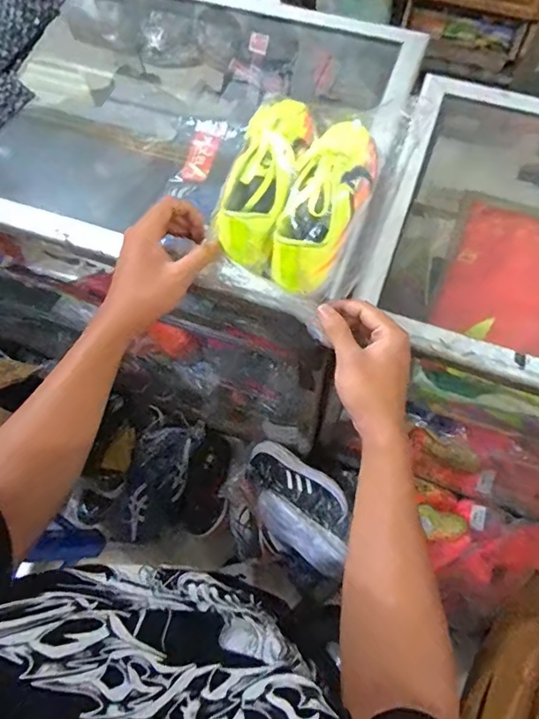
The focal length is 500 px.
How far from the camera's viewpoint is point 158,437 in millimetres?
1331

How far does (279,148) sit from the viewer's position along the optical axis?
20.32 inches

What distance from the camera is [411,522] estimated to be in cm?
44.1

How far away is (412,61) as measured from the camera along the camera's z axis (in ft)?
2.090

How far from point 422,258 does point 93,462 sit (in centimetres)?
100.7

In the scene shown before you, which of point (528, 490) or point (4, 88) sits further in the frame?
point (528, 490)

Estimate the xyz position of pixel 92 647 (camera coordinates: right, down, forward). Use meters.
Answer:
(-0.103, 0.167, 0.291)

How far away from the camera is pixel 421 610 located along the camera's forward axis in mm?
407

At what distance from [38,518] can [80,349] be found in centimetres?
16.0

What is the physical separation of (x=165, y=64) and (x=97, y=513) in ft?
5.968

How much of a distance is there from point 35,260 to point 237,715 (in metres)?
0.672

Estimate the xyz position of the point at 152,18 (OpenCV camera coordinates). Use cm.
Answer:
(-46.6, -135.7, 199.5)

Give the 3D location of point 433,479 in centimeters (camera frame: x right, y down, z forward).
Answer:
(42.0, 30.7, 128.4)

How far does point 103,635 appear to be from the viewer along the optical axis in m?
0.302

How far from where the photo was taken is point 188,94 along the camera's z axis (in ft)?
7.152

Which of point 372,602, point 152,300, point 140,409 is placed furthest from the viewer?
point 140,409

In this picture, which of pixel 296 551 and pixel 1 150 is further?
pixel 296 551

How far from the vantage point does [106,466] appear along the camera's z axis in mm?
1341

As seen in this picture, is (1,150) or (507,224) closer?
(1,150)

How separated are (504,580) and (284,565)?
0.512m

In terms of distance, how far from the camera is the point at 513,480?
3.989 ft

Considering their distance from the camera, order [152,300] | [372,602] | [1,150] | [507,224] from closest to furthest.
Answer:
[372,602] < [152,300] < [1,150] < [507,224]

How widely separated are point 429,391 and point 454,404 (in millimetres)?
40
